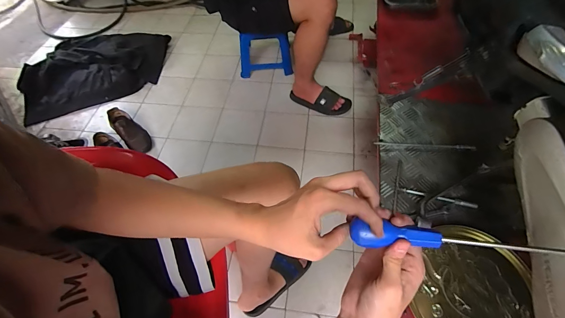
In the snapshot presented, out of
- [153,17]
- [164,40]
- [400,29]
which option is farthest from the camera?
[153,17]

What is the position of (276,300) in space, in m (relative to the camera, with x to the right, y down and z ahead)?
(-0.018, 0.426, 0.889)

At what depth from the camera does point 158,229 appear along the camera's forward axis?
361 mm

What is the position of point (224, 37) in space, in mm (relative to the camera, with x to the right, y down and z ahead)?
(-339, -710, 1725)

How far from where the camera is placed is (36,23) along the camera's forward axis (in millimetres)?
1912

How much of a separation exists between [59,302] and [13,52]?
204.2 centimetres

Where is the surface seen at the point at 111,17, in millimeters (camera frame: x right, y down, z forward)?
(-1073, -890, 1856)

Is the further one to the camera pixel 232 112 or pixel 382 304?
pixel 232 112

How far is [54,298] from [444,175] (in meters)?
0.78

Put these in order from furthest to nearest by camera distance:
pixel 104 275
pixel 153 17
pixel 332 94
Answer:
1. pixel 153 17
2. pixel 332 94
3. pixel 104 275

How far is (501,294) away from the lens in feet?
1.93

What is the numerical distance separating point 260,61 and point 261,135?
50.2 centimetres

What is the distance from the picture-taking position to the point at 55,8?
6.385 feet

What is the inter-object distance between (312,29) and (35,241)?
993 millimetres

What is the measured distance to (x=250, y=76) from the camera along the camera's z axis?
147.6 centimetres

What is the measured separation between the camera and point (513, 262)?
2.019 feet

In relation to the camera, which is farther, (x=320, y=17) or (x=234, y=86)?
(x=234, y=86)

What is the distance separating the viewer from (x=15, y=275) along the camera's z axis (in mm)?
243

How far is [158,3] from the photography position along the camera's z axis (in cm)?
193.6

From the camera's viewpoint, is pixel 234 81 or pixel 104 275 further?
pixel 234 81

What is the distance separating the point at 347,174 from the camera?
322 millimetres

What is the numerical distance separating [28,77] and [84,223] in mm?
1572

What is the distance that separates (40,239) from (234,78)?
126.7 cm
